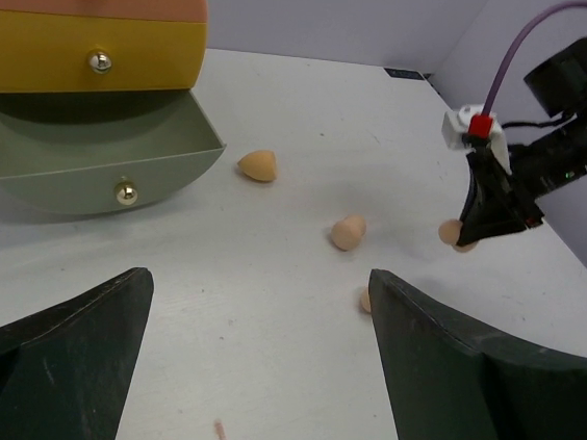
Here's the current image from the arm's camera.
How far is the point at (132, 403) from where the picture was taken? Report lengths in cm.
33.9

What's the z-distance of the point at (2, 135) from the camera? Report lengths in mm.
378

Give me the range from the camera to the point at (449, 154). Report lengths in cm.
79.4

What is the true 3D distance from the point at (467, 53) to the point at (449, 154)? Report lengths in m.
0.317

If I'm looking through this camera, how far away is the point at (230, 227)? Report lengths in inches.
19.5

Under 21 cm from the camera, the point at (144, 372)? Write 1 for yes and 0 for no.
0

